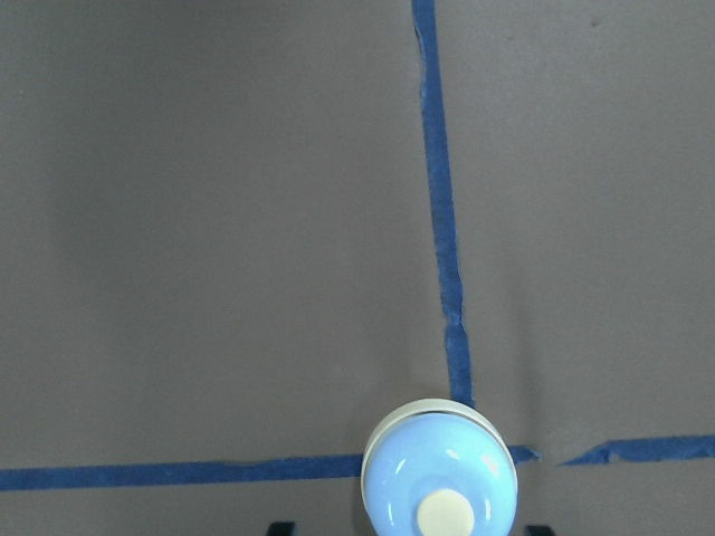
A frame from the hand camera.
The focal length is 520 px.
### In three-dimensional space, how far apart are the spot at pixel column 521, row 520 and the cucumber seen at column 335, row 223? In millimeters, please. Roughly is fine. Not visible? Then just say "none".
none

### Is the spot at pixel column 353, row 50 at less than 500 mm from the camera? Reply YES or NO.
YES

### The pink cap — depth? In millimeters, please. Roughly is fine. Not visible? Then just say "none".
none

